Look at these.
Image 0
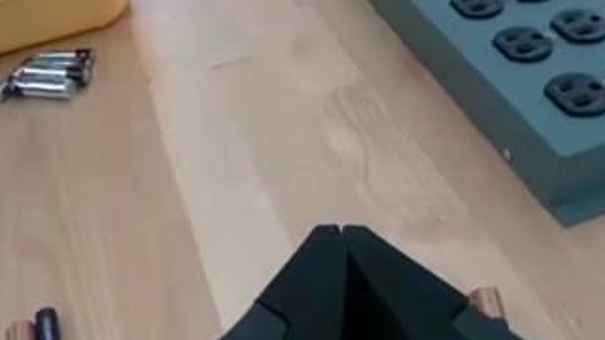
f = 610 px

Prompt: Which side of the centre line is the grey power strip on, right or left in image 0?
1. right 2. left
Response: 1

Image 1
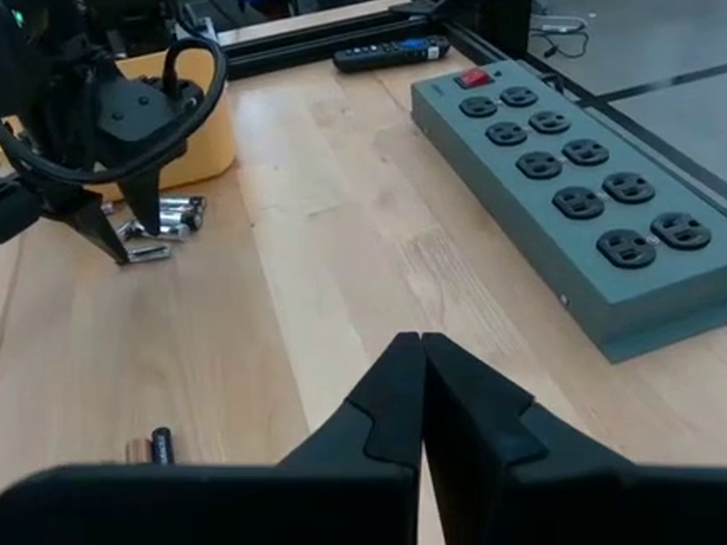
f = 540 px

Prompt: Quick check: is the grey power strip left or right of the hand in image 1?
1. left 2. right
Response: 2

